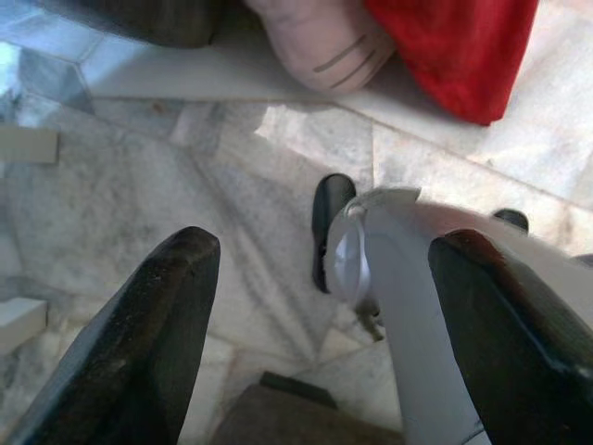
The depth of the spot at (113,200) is 617 millimeters.
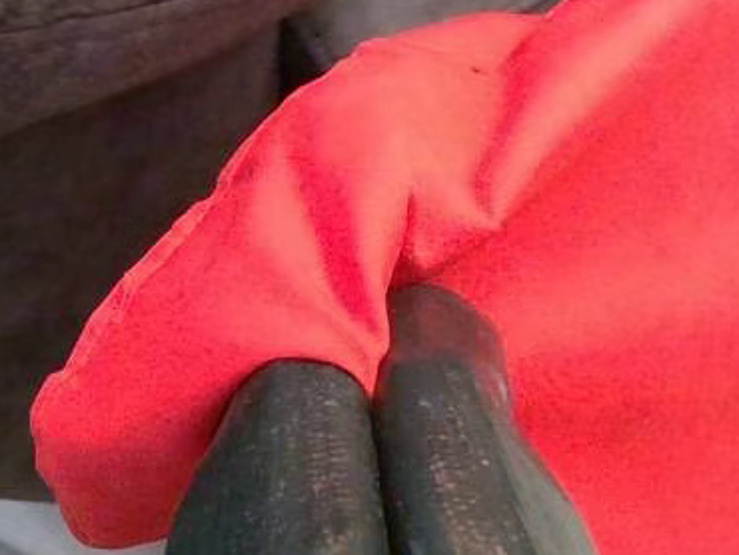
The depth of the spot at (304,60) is 297 millimeters.
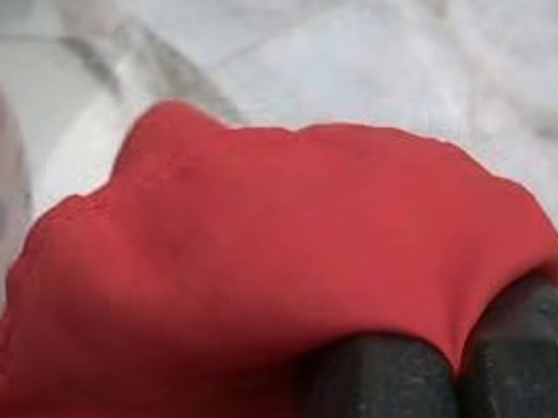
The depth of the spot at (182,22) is 1064 millimeters.
